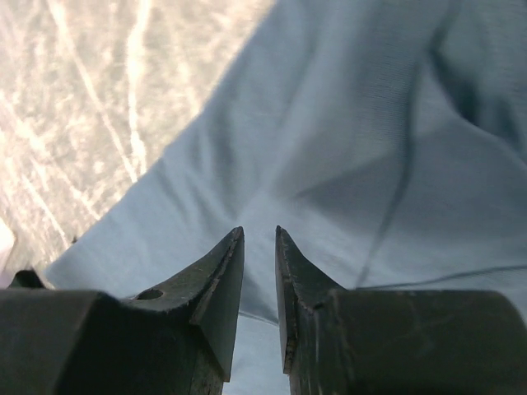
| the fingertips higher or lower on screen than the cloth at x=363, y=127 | Lower |
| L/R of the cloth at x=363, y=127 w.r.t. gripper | Right |
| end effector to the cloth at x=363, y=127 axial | 3.9 cm |
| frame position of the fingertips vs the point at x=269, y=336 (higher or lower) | Higher |
